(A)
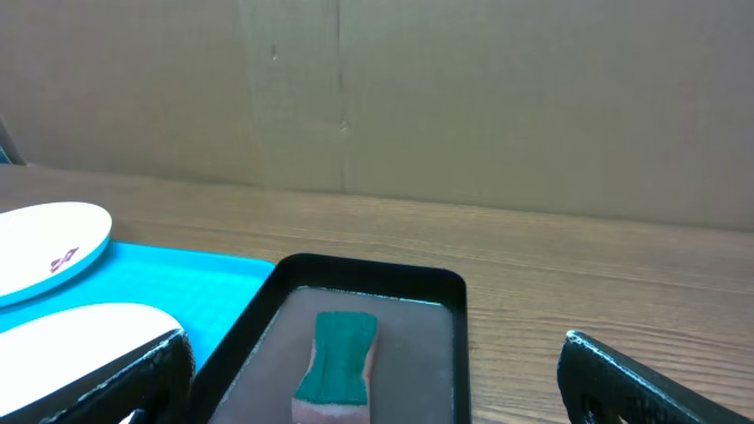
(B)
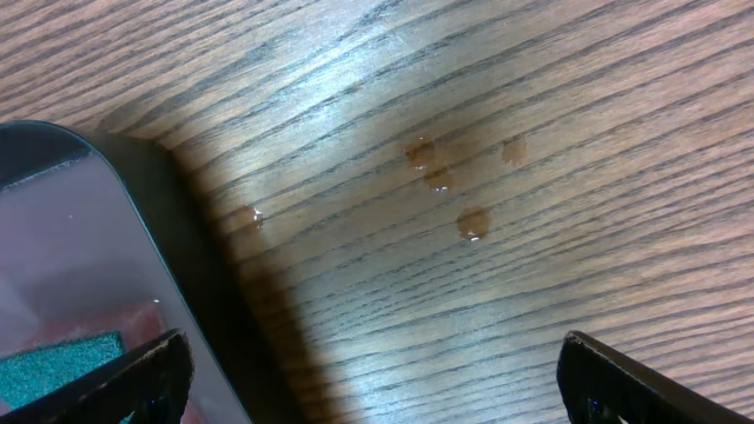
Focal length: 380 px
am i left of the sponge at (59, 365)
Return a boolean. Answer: False
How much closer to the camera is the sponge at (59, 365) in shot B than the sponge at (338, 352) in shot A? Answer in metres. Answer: 0.16
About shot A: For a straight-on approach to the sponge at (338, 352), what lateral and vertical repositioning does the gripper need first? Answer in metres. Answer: left 0.03, down 0.15
